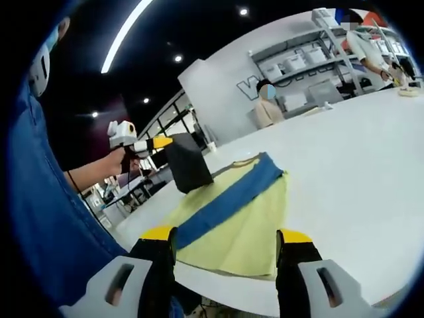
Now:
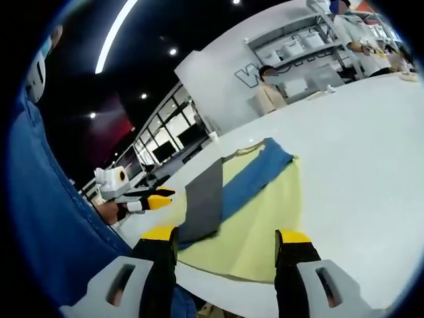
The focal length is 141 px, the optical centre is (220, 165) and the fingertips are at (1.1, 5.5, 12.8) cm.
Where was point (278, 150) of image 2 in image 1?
[271, 165]
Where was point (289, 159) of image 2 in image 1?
[279, 174]
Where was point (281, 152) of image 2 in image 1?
[273, 167]
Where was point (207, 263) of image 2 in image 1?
[198, 260]
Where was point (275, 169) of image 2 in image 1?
[266, 183]
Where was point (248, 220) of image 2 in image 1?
[238, 226]
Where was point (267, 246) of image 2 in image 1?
[254, 248]
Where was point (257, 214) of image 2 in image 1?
[247, 221]
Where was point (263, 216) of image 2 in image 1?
[252, 223]
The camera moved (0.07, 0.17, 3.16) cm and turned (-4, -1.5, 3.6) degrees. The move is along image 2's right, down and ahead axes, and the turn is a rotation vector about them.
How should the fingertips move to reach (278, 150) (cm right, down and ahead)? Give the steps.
Match in image 1: (271, 165)
Lens distortion: small
Corrected for the turn = (271, 165) rotated by (4, 1.5, -3.6) degrees = (275, 152)
Parallax in x = 275 - 278 = -3 px, too small to triangulate
Estimated depth ≈ 33.0 cm
Right of the camera ≈ 14.5 cm
Down from the camera ≈ -3.8 cm
Offset = (right, down, depth) - fingertips = (14.5, -3.8, 33.0) - (1.1, 5.5, 12.8) = (13.4, -9.3, 20.2) cm
Would closing now pinch that exact spot? no
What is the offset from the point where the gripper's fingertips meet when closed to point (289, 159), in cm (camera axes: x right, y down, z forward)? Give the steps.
Match in image 1: (279, 174)
Lens distortion: small
Corrected for the turn = (279, 174) rotated by (4, 1.5, -3.6) degrees = (283, 160)
Parallax in x = 283 - 289 = -6 px, too small to triangulate
Estimated depth ≈ 27.4 cm
Right of the camera ≈ 14.6 cm
Down from the camera ≈ -1.4 cm
Offset = (right, down, depth) - fingertips = (14.6, -1.4, 27.4) - (1.1, 5.5, 12.8) = (13.5, -6.9, 14.6) cm
Would closing now pinch that exact spot? no
